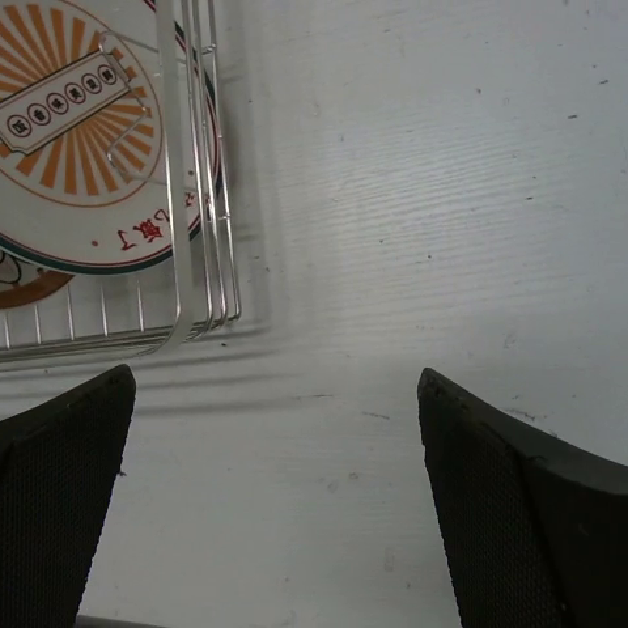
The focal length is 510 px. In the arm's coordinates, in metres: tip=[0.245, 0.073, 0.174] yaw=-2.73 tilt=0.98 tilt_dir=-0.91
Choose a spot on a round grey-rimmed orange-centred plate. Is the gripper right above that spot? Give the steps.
Round grey-rimmed orange-centred plate: pixel (3, 104)
Going straight down, the gripper lands at: (384, 362)
Offset right in the image ≈ -0.162 m
Offset up in the image ≈ 0.127 m
Image right, in the arm's axes = (cos(yaw), sin(yaw)) = (cos(-2.73), sin(-2.73)) = (-0.916, -0.400)
Image up, in the arm's axes = (-sin(yaw), cos(yaw)) = (0.400, -0.916)
Move = offset right × image right + offset up × image up = -0.162 × (-0.916, -0.400) + 0.127 × (0.400, -0.916) = (0.199, -0.052) m
New position = tip + move = (0.245, 0.073) + (0.199, -0.052) = (0.444, 0.021) m
Distance to move = √(0.199² + (-0.052)²) = 0.206 m
Lined up (within 0.02 m)? 0.206 ≥ 0.02, so no
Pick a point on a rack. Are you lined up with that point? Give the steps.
Rack: pixel (145, 313)
Going straight down, the gripper lands at: (384, 362)
Offset right in the image ≈ -0.170 m
Offset up in the image ≈ 0.031 m
Image right, in the arm's axes = (cos(yaw), sin(yaw)) = (cos(-2.73), sin(-2.73)) = (-0.916, -0.400)
Image up, in the arm's axes = (-sin(yaw), cos(yaw)) = (0.400, -0.916)
Move = offset right × image right + offset up × image up = -0.170 × (-0.916, -0.400) + 0.031 × (0.400, -0.916) = (0.168, 0.040) m
New position = tip + move = (0.245, 0.073) + (0.168, 0.040) = (0.413, 0.113) m
Distance to move = √(0.168² + 0.040²) = 0.173 m
Lined up (within 0.02 m)? 0.173 ≥ 0.02, so no
